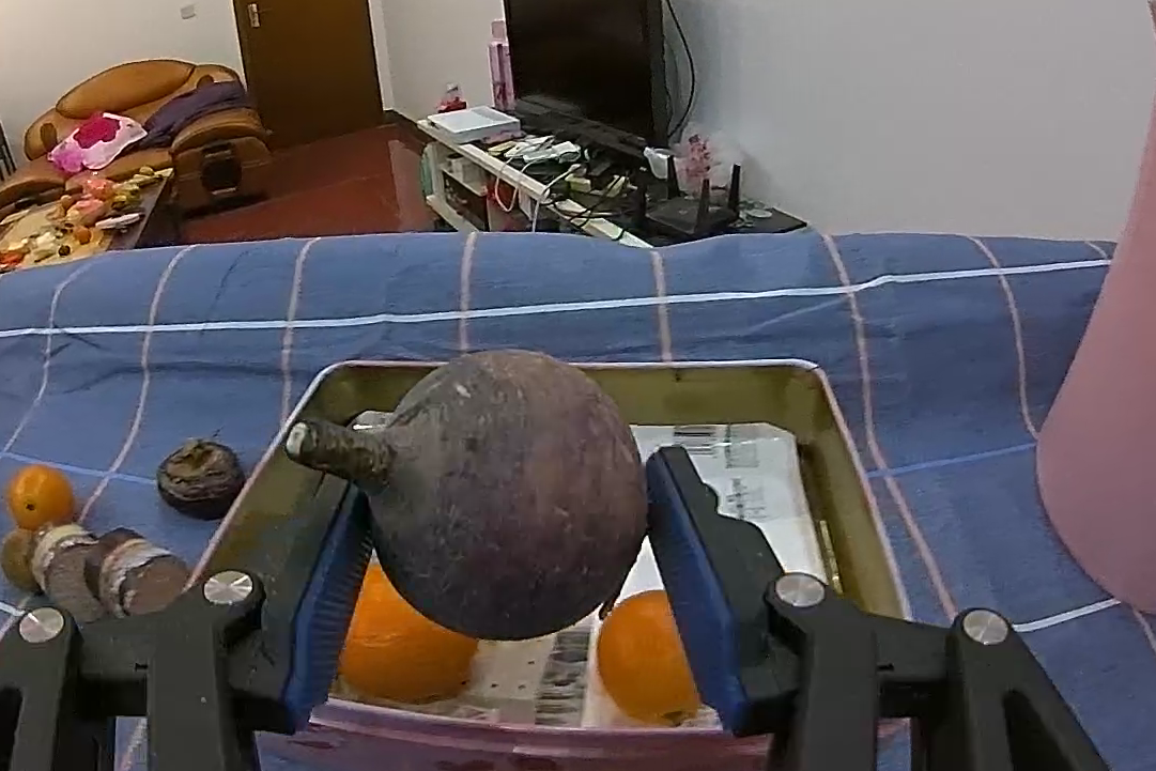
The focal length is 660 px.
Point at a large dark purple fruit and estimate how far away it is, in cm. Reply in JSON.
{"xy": [512, 508], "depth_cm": 8.5}
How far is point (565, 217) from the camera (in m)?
1.492
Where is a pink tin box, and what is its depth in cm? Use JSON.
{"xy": [854, 497], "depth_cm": 18.2}
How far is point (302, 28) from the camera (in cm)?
396.7
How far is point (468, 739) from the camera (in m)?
0.128
